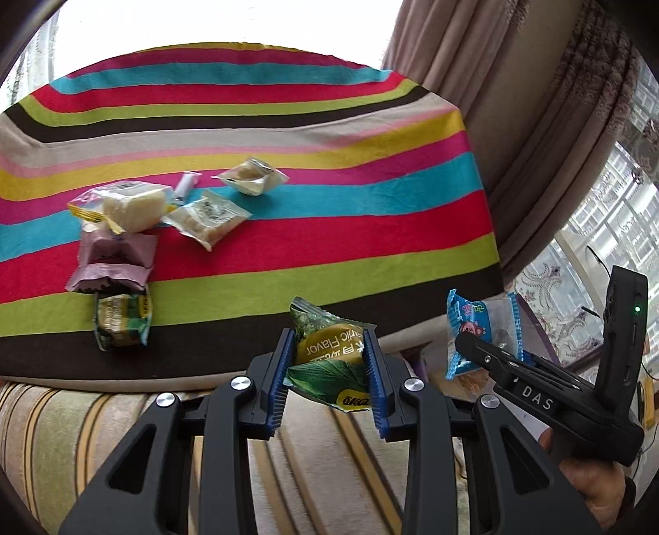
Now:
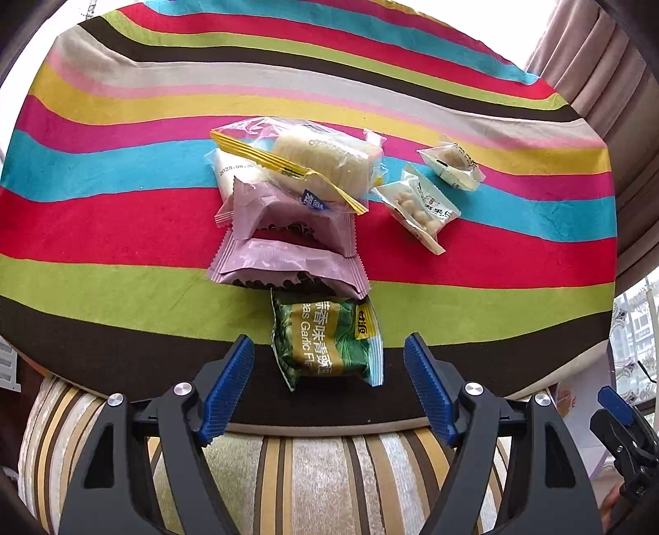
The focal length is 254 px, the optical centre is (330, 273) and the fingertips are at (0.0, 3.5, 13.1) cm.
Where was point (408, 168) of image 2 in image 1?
[205, 192]
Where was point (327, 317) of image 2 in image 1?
[120, 303]
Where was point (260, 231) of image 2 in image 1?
[96, 260]
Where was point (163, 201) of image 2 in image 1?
[55, 253]
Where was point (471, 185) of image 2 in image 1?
[259, 190]
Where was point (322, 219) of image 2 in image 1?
[125, 245]
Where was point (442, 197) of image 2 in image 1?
[235, 207]
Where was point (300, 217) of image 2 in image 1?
[115, 247]
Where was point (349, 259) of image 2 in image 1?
[147, 268]
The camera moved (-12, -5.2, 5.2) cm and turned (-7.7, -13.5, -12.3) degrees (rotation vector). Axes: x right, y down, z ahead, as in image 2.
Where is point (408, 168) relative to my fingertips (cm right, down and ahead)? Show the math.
In image 1: (205, 192)
Lens distortion: too large to triangulate
Depth: about 20.2 cm
Right of the camera: about 6.8 cm
Down from the camera: about -9.3 cm
From the fingertips = (right, down, depth) - fingertips = (6.8, -9.3, 20.2) - (0.0, 3.5, 13.1) = (6.8, -12.8, 7.1) cm
Is that point where the fingertips would close? no
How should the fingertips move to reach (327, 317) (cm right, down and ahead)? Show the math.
In image 1: (120, 303)
Lens distortion: too large to triangulate
Depth: about 12.6 cm
Right of the camera = (x - centre x) * depth / focal length = (327 - 330) * 12.6 / 254 = -0.1 cm
Down from the camera = (y - centre y) * depth / focal length = (317 - 273) * 12.6 / 254 = 2.2 cm
From the fingertips = (right, down, depth) - fingertips = (-0.1, 2.2, 12.6) - (0.0, 3.5, 13.1) = (-0.1, -1.3, -0.5) cm
Is that point where the fingertips would close? maybe
